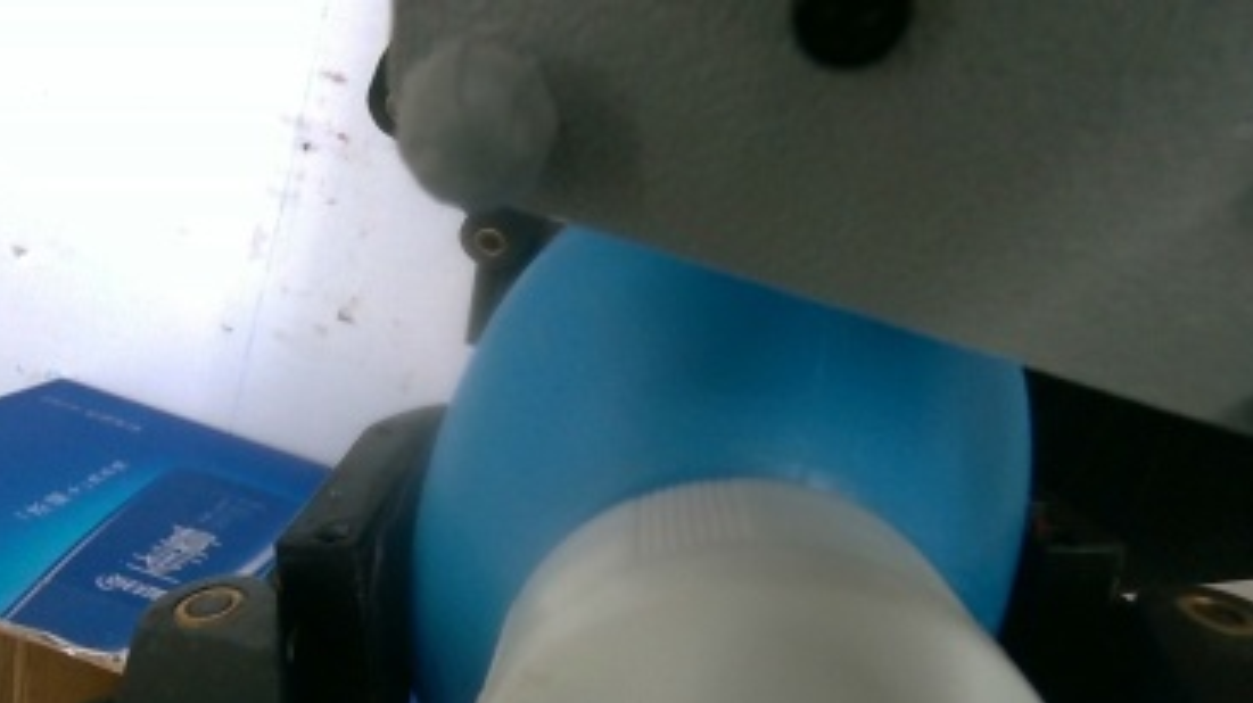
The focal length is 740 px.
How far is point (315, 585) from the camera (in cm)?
7.5
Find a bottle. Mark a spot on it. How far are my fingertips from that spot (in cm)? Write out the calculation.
Where the fingertips would meet: at (644, 459), depth ≈ 11.4 cm
Bottle: at (722, 506), depth ≈ 6.0 cm
Ahead = object depth − fingertip depth = 6.0 − 11.4 = -5.4 cm
Right of the fingertips ≈ 0.2 cm
Down from the fingertips ≈ 0.0 cm
Total distance = √(ahead² + right² + down²) = √((-5.4)² + 0.2² + 0.0²) = 5.4 cm
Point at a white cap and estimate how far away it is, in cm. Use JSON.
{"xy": [749, 673], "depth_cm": 4.6}
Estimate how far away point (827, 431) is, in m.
0.07
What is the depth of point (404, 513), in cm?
8.6
